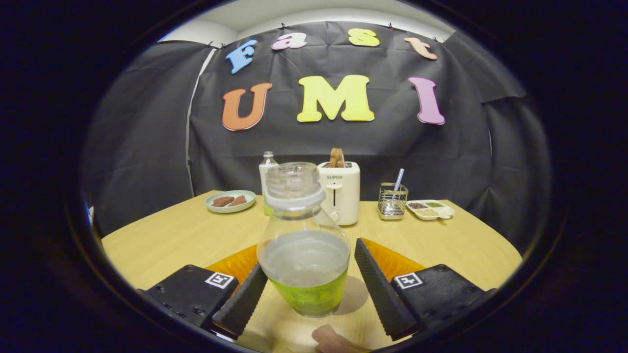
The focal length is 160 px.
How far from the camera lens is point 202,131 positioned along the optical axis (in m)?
0.77

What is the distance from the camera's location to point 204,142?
77.6cm

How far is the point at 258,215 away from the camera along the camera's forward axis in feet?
1.58

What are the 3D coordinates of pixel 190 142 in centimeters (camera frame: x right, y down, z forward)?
(-89.2, -29.4, 79.6)

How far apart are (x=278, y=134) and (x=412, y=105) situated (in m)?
0.67

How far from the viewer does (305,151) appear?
0.71 meters

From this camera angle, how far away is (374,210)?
527 mm

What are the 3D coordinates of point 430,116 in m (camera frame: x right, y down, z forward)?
(0.534, -0.345, 0.553)

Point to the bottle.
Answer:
(304, 245)

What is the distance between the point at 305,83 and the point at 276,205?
0.81m

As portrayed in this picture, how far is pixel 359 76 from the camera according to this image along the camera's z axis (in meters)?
0.60

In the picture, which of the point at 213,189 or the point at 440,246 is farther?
the point at 213,189

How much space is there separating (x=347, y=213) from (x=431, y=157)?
1.802ft

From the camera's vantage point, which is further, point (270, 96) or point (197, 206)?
point (270, 96)

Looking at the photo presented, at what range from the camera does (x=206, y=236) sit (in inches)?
12.21

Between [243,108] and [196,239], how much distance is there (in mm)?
772

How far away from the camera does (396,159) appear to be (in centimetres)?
64.6

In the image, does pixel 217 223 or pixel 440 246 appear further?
pixel 217 223
